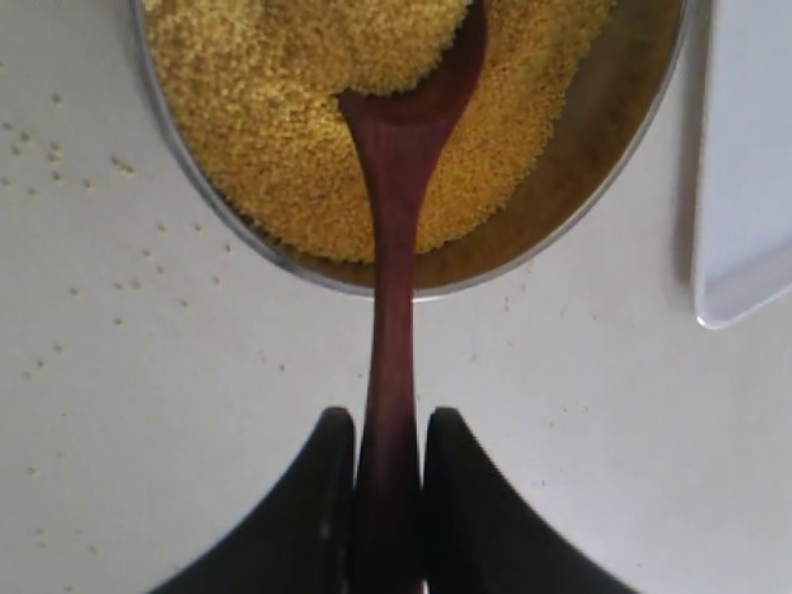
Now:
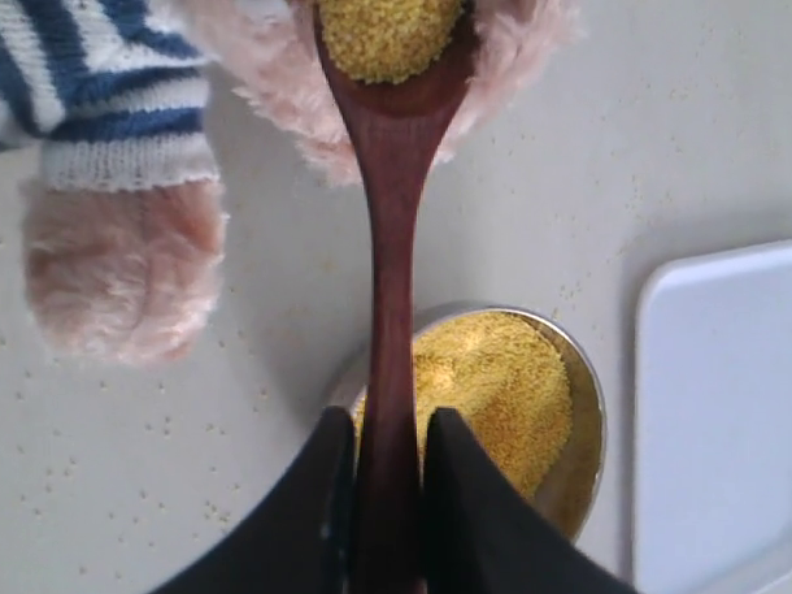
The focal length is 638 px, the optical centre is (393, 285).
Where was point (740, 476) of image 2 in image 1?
out of view
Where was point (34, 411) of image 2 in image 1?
out of view
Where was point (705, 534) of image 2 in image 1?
[782, 184]
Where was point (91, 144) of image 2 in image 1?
out of view
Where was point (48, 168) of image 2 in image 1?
out of view
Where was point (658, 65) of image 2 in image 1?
out of view
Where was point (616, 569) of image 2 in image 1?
[665, 231]
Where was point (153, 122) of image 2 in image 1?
out of view
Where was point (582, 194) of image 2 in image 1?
out of view
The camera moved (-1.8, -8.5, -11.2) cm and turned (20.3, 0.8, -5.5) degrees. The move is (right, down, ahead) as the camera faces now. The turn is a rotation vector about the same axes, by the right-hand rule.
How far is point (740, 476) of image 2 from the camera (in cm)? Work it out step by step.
Match in image 1: out of view, so can't triangulate
Depth ≈ 45.8 cm
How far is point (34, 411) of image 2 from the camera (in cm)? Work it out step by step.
Match in image 1: out of view, so can't triangulate
Depth ≈ 24.0 cm
